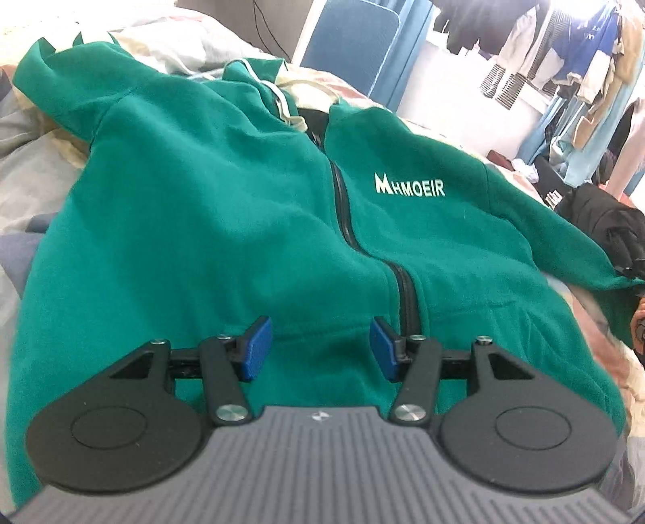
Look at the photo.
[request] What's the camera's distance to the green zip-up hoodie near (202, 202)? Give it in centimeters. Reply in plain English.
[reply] From the viewpoint of this photo, the green zip-up hoodie near (202, 202) is 18.3 cm away.
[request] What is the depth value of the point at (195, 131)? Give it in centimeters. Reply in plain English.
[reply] The point at (195, 131) appears at a camera distance of 25.2 cm.
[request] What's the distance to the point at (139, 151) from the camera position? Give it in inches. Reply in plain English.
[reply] The point at (139, 151) has a depth from the camera of 7.6 in.
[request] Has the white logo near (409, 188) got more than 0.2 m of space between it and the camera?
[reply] yes
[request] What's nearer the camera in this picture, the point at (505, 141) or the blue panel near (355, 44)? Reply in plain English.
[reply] Checking the point at (505, 141) against the blue panel near (355, 44), the one with less depth is the blue panel near (355, 44).
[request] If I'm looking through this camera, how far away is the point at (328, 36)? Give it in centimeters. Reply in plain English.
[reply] Seen from the camera, the point at (328, 36) lies at a depth of 114.8 cm.
